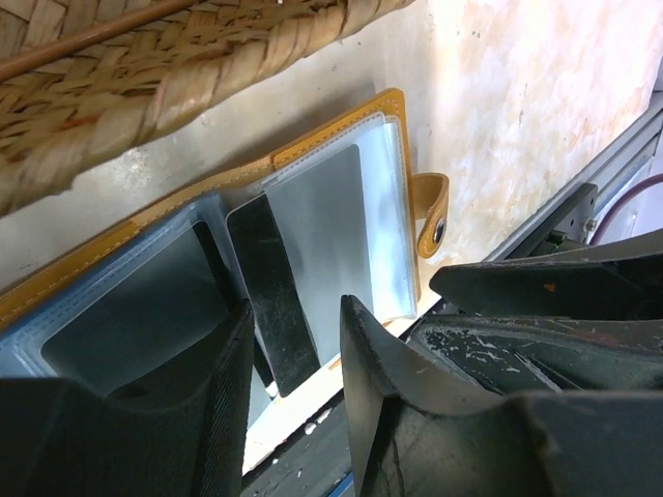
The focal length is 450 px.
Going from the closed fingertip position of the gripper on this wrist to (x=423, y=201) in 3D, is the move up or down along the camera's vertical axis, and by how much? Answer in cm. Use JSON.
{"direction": "up", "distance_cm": 3.8}

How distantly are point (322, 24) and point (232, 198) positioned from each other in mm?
71

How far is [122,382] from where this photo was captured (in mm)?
118

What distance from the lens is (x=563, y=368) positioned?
152 millimetres

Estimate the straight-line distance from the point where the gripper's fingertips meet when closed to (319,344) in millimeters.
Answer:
31

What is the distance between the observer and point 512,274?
18.3cm

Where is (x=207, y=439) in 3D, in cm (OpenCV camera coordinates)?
(-1.9, 2.8, 6.5)

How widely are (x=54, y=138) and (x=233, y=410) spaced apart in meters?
0.065

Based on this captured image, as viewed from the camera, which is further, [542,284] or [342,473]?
[342,473]

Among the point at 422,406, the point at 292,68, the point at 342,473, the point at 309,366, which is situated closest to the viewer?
the point at 422,406

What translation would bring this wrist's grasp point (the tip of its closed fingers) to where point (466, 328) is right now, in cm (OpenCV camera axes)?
(5.9, 0.9, 1.5)

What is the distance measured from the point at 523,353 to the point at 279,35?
0.449ft

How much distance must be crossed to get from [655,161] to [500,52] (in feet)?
1.470

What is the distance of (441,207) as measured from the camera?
18.0 centimetres

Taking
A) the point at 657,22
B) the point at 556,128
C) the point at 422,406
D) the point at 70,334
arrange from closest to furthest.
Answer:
the point at 422,406, the point at 70,334, the point at 556,128, the point at 657,22

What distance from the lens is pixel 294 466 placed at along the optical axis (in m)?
0.216

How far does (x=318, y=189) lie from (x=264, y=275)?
33 millimetres

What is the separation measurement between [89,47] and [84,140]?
0.059 meters

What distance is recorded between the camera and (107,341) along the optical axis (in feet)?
0.367

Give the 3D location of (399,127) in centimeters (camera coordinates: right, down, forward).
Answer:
(2.4, -4.3, 16.3)

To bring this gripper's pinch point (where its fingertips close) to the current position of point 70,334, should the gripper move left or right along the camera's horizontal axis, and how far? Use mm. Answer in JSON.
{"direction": "left", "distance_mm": 53}

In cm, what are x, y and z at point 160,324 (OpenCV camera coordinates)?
(-4.8, 2.1, 12.2)

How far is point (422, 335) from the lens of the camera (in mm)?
175

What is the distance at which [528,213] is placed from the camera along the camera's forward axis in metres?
0.330

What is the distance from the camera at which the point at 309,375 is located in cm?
17.6

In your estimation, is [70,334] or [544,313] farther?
[544,313]

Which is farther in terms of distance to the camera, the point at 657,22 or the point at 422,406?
the point at 657,22
